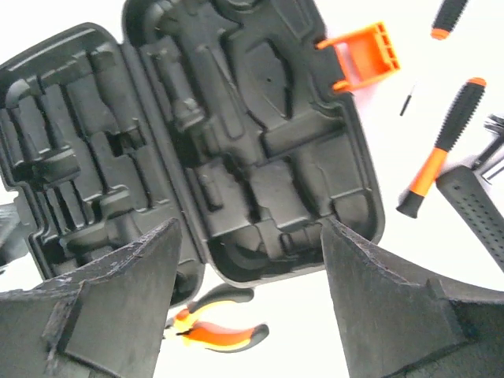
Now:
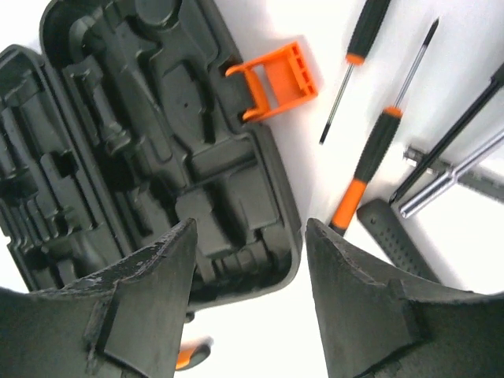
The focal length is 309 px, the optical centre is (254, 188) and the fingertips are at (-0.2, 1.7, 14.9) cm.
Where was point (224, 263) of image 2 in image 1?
[291, 238]
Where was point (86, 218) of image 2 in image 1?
[140, 198]
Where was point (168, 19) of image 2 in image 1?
[252, 1]
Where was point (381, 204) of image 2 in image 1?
[465, 170]
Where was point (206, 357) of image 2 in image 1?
[265, 337]
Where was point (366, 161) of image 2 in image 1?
[448, 130]
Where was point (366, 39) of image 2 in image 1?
[452, 14]
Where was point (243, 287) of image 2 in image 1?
[318, 258]
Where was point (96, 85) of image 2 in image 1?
[173, 63]
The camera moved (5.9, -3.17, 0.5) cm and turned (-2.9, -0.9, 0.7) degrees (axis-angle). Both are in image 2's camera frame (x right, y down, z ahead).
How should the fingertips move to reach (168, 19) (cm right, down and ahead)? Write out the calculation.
In image 1: (252, 1)
Lens distortion: small
With the camera's turn undone = (252, 1) rotated by (2.9, 0.9, -0.7) degrees = (254, -21)
Shift in x = 254 - 168 = 86 px
Pixels from centre = 254 - 254 = 0 px
Depth = (focal length × move right - pixels from centre × move ahead) / shift = (309 × 5.9 - 0 × 0.5) / 86 = (1823.1 - 0) / 86 = 1823.1 / 86 = 21.2 cm
Right of the camera ≈ -6.0 cm
Down from the camera ≈ -11.8 cm
Offset = (right, down, depth) - fingertips = (-6.0, -11.8, 21.2) - (-0.2, 1.7, 14.9) = (-5.8, -13.5, 6.3) cm
Between the fingers? no
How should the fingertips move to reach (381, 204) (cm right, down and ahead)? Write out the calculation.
In image 1: (465, 170)
Lens distortion: small
With the camera's turn undone = (465, 170) rotated by (2.9, 0.9, -0.7) degrees = (473, 151)
Shift in x = 473 - 381 = 92 px
Pixels from centre = 473 - 254 = 219 px
Depth = (focal length × move right - pixels from centre × move ahead) / shift = (309 × 5.9 - 219 × 0.5) / 92 = (1823.1 - 109.5) / 92 = 1713.6 / 92 = 18.6 cm
Right of the camera = (x - centre x) × depth / focal length = (381 - 254) × 18.6 / 309 = 7.6 cm
Down from the camera = (y - centre y) × depth / focal length = (204 - 188) × 18.6 / 309 = 1.0 cm
Offset = (right, down, depth) - fingertips = (7.6, 1.0, 18.6) - (-0.2, 1.7, 14.9) = (7.8, -0.7, 3.7) cm
Between the fingers? no
